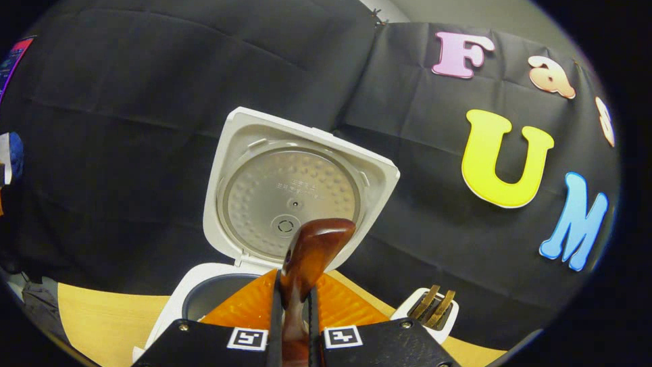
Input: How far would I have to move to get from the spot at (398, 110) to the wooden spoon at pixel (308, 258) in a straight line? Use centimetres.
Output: 92.5 centimetres
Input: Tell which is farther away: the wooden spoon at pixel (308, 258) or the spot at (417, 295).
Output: The spot at (417, 295)
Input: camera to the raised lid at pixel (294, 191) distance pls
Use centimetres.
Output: 27.4 centimetres
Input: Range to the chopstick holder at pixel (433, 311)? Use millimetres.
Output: 289 millimetres
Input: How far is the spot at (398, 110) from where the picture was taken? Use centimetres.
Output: 86.3 centimetres
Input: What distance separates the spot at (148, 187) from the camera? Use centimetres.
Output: 61.5 centimetres
